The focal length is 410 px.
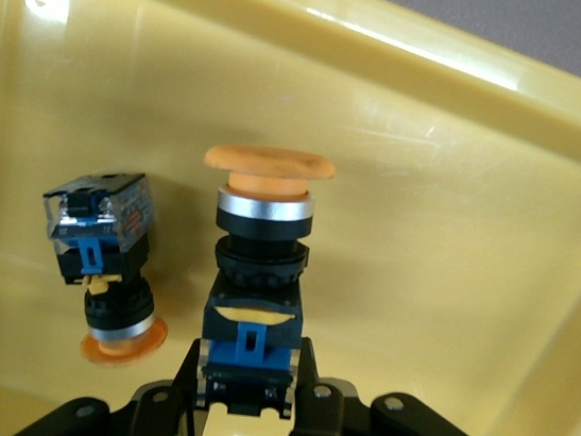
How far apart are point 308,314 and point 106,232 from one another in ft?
0.334

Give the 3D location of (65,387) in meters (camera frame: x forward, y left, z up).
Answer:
(0.222, 0.124, -0.093)

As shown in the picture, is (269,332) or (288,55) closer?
(269,332)

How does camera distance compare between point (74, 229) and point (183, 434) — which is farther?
point (74, 229)

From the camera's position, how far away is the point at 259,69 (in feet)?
0.549

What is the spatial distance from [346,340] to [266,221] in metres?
0.118

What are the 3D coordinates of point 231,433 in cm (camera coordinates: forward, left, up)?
(22.9, 3.3, -12.0)

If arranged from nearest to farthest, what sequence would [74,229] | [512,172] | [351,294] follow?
[74,229]
[512,172]
[351,294]

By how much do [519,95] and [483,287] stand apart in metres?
0.093

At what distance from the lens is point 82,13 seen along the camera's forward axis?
0.530ft

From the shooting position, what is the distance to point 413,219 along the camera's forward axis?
0.187m

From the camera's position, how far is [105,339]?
174 millimetres

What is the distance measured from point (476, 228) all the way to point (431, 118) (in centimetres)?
5.5

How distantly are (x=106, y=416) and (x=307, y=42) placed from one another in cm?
14.0

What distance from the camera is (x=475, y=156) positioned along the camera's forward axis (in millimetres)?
177

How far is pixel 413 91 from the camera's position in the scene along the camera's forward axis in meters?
0.166

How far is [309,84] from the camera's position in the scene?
6.65 inches

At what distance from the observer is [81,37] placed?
0.540 ft

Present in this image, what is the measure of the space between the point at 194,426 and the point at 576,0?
0.205 metres

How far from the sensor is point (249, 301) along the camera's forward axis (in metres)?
0.115

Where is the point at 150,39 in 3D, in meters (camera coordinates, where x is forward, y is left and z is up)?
(0.164, 0.057, 0.073)

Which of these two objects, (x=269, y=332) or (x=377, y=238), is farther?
(x=377, y=238)

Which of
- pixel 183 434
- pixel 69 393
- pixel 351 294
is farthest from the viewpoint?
pixel 69 393
